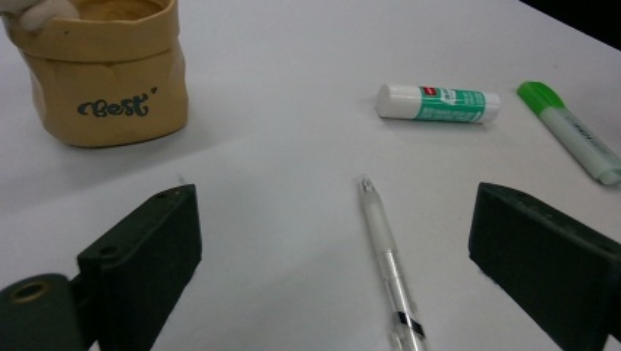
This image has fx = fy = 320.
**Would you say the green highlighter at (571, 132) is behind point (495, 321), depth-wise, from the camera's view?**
Yes.

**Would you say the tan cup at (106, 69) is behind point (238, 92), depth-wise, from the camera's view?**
No.

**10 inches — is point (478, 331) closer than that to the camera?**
Yes.

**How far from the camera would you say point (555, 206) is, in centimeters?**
Somewhere near 22.3 centimeters.

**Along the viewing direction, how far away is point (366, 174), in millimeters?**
212 millimeters, roughly.

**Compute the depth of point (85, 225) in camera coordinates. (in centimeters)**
15.7 centimeters, roughly.

